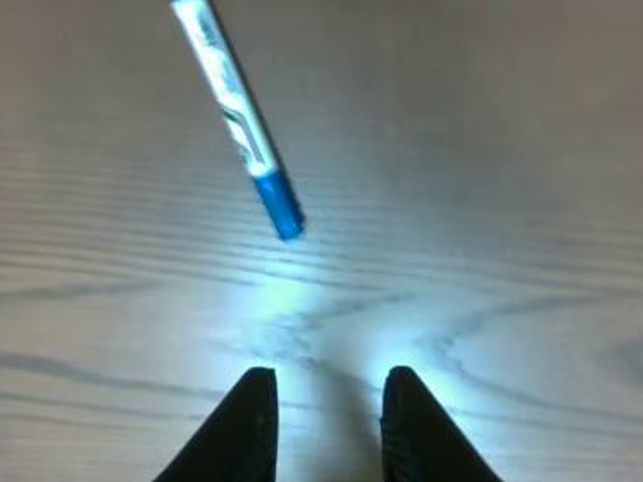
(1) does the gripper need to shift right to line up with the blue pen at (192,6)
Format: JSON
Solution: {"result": false}
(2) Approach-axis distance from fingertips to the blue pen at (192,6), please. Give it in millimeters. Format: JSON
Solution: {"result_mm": 210}
